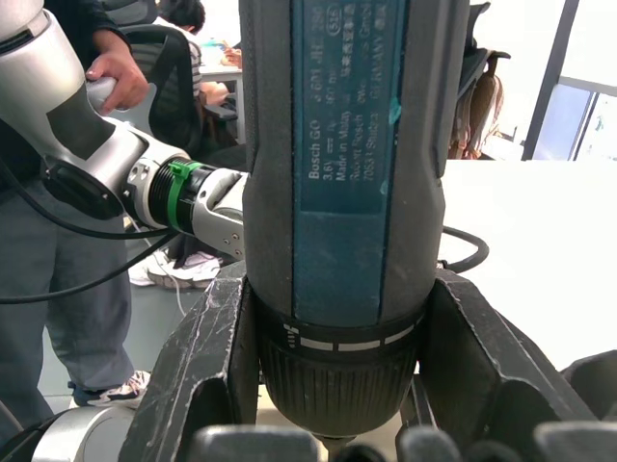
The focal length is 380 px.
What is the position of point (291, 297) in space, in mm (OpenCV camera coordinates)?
(-3, 12, 67)

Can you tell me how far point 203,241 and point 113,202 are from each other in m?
0.076

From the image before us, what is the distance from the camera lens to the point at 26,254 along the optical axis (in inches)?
23.38

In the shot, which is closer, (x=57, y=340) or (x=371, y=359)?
(x=371, y=359)

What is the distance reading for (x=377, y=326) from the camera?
0.222 ft

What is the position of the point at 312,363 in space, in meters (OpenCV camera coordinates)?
(0.001, 0.026, 0.072)

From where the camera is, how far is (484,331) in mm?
62

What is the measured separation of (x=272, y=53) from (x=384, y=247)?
1.40 inches

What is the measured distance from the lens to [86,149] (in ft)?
0.880

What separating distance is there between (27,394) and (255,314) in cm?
81.8

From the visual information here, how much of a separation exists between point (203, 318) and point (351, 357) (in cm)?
2.8

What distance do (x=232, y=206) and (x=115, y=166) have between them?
0.096m

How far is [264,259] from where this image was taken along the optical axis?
6.8cm

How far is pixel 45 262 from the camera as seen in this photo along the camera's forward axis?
636 millimetres

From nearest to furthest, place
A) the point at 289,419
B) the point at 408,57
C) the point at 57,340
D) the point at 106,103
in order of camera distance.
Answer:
1. the point at 408,57
2. the point at 289,419
3. the point at 106,103
4. the point at 57,340

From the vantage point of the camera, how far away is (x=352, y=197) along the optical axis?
0.195 ft

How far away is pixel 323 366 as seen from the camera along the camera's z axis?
72 mm

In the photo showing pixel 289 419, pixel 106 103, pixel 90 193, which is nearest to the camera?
pixel 289 419

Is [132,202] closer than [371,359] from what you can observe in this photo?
No

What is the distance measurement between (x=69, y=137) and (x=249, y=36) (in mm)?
255

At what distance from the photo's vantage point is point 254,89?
6.1cm

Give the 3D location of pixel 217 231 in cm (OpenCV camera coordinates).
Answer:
(-6.4, 0.2, 26.4)
